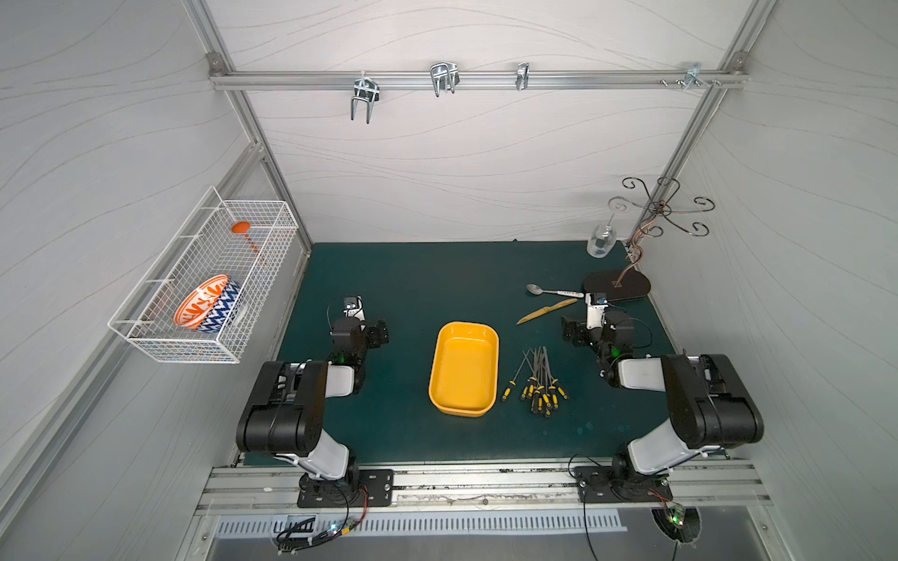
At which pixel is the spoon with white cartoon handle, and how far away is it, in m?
(530, 288), 1.095 m
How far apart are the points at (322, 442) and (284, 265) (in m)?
0.397
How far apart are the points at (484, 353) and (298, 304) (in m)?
0.601
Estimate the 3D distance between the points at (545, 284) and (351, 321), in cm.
64.0
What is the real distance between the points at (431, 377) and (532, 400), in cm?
25.7
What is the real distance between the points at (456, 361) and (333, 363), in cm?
33.3
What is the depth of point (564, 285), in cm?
111.3
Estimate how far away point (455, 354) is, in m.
0.952
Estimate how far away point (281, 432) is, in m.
0.447
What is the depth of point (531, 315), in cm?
104.3
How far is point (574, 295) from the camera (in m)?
1.090
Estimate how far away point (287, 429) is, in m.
0.448
